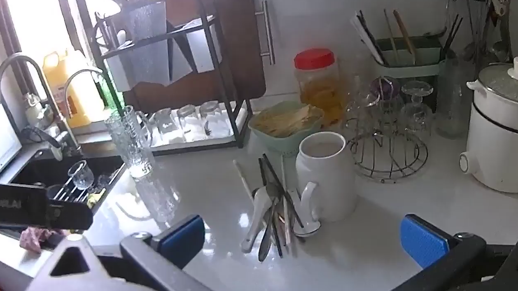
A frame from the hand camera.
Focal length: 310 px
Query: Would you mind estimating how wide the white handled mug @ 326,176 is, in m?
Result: approximately 0.083 metres
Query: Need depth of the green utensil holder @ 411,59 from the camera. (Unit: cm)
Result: approximately 63.7 centimetres
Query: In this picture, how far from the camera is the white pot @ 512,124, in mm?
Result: approximately 380 millimetres
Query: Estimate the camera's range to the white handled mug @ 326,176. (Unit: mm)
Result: approximately 426 millimetres
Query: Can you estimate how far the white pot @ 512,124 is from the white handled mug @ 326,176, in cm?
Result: approximately 29.6 centimetres
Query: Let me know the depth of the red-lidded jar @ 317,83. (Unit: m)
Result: approximately 0.682 metres
